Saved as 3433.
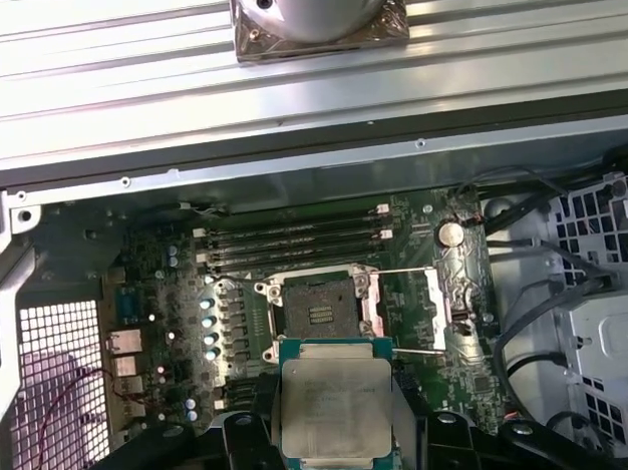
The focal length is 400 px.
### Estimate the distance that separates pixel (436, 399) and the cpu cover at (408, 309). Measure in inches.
about 3.0 inches

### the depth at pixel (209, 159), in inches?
about 7.3 inches

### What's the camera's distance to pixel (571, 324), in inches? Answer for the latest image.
about 9.5 inches

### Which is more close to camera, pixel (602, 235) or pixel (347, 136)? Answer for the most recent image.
pixel (347, 136)

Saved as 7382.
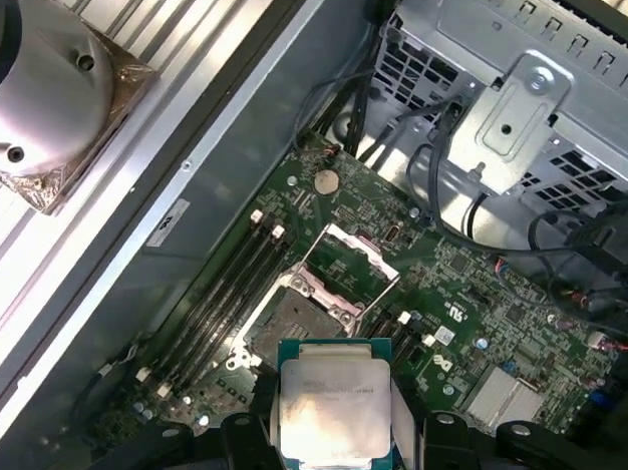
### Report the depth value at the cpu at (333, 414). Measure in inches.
about 6.0 inches

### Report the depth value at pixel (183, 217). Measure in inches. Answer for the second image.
about 8.7 inches

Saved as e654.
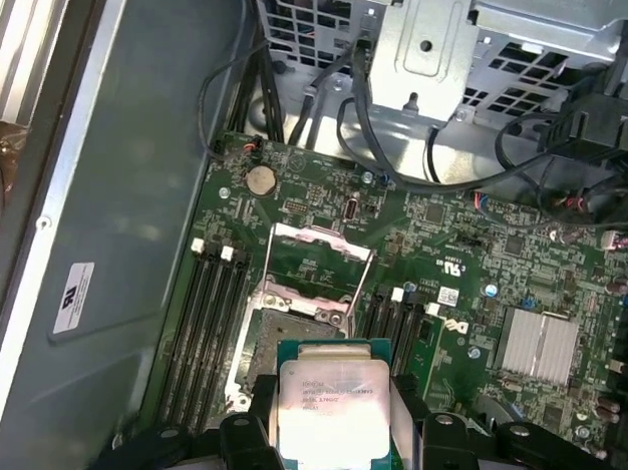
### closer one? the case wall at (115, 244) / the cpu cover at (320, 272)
the case wall

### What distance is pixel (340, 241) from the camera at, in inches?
about 10.8 inches

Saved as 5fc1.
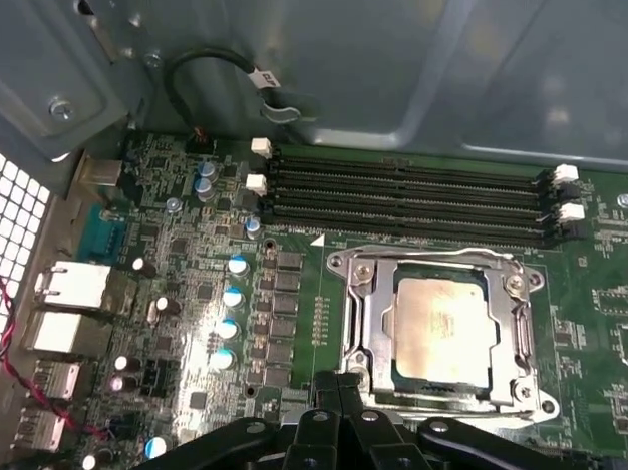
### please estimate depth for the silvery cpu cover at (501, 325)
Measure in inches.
about 6.8 inches

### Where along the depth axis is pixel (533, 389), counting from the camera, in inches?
about 6.4 inches

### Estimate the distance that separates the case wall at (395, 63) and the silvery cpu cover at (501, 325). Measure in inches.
about 4.7 inches

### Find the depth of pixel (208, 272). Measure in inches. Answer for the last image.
about 7.3 inches

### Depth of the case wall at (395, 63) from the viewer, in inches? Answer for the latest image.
about 6.3 inches

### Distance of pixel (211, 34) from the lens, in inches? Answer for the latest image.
about 6.0 inches

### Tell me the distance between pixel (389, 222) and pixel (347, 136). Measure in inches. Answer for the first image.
about 5.6 inches

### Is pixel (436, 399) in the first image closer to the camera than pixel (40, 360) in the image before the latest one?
no

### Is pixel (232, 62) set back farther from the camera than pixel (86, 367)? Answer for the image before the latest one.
yes

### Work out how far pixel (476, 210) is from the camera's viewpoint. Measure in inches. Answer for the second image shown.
about 12.6 inches

